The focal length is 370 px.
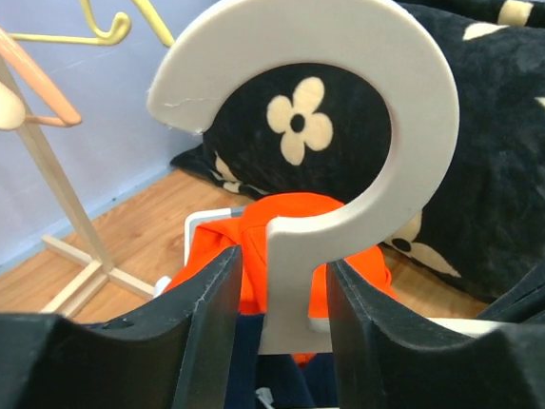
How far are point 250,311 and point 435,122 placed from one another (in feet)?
0.953

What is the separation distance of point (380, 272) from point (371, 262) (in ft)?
0.044

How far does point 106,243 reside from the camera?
61.3 cm

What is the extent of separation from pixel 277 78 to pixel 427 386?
50.9 centimetres

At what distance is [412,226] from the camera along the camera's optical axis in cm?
46.7

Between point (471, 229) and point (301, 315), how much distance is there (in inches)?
14.21

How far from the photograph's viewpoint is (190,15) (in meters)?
0.660

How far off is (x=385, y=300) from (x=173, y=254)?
538 mm

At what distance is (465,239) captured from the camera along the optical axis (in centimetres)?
43.0

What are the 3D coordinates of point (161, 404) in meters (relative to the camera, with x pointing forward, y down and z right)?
(0.061, 0.033, -0.018)

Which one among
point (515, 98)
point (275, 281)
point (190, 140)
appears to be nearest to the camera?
point (275, 281)

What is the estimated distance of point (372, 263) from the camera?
0.348 metres

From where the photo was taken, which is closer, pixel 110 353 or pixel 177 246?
pixel 110 353

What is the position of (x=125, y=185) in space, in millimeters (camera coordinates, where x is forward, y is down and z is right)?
(712, -35, -279)

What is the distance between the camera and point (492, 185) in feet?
1.271

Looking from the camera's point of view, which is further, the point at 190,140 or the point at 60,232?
the point at 190,140

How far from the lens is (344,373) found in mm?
92

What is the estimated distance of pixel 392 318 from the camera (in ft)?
0.267

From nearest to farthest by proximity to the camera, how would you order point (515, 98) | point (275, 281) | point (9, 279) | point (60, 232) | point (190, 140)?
point (275, 281)
point (515, 98)
point (9, 279)
point (60, 232)
point (190, 140)

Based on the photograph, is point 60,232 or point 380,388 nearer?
point 380,388

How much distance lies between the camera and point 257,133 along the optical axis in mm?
556

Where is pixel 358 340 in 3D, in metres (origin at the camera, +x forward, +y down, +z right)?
(0.078, 0.029, 0.018)

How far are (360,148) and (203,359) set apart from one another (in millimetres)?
413
